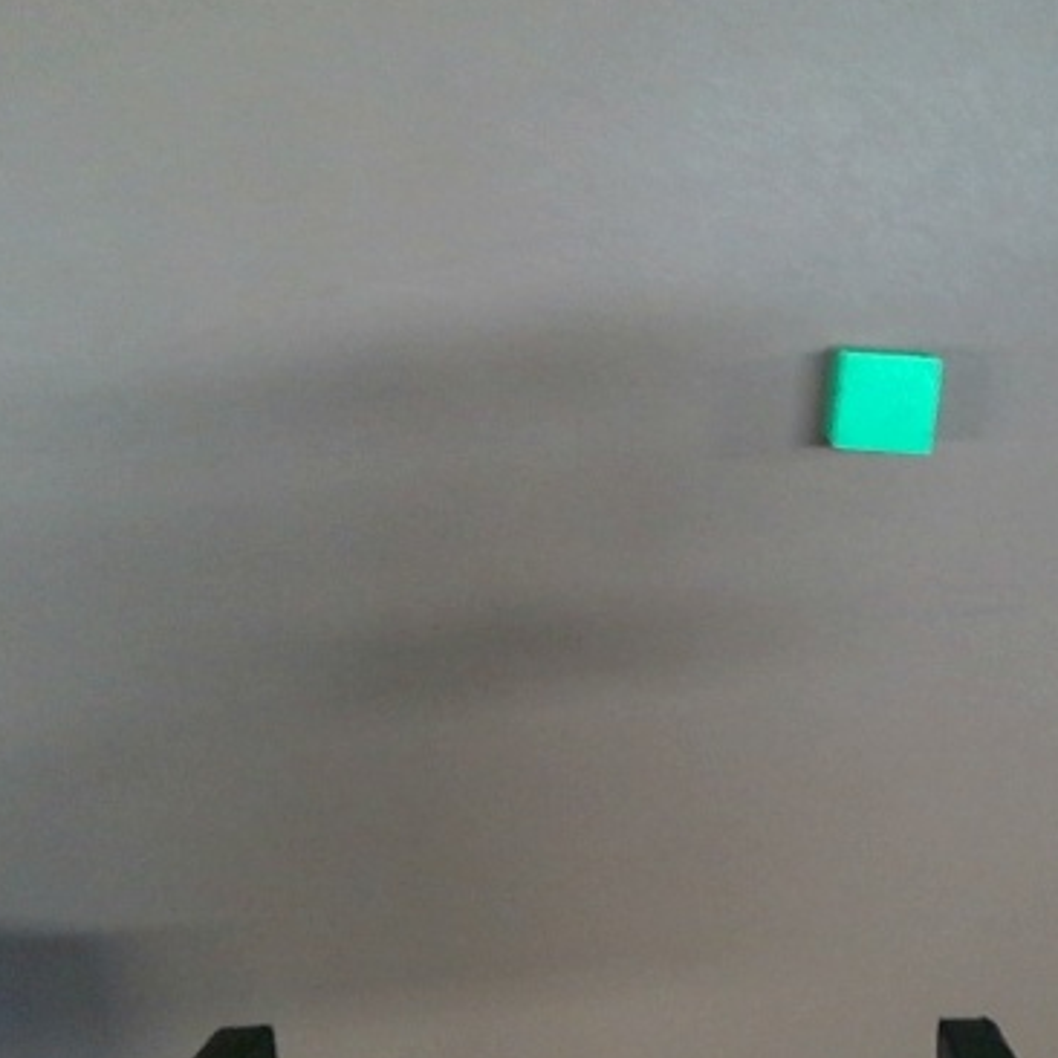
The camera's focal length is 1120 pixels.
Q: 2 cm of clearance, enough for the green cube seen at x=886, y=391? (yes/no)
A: no
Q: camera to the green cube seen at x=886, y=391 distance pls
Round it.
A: Estimated at 41 cm.
